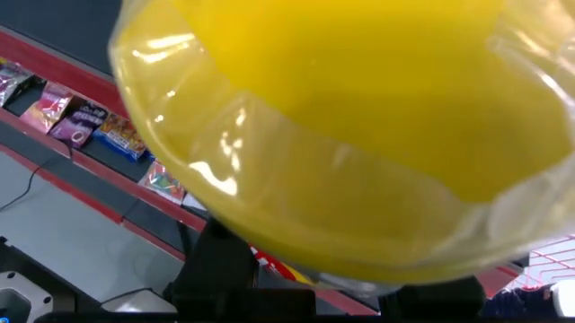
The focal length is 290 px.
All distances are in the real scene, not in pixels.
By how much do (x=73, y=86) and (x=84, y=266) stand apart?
97.5 cm

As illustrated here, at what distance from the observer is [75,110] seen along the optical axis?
84.4 centimetres

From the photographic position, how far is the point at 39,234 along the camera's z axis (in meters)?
1.146

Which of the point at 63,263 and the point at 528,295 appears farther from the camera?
the point at 63,263

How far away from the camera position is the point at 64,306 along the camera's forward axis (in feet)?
1.133

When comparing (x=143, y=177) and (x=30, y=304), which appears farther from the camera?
(x=143, y=177)

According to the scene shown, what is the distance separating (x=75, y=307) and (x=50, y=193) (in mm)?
1134

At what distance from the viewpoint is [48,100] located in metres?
0.850

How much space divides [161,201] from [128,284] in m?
0.540

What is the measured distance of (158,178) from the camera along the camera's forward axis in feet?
2.410

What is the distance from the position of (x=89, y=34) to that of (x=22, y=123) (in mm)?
642

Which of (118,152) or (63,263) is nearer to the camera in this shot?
(118,152)

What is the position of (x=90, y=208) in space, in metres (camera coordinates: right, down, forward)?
(-0.789, 0.186, 1.180)

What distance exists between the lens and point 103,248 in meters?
1.108

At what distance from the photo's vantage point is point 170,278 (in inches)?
41.87

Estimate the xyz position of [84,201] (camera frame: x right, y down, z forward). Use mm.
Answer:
(-801, 155, 1160)

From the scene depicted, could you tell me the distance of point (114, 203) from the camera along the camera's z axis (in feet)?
3.702

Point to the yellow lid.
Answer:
(360,117)
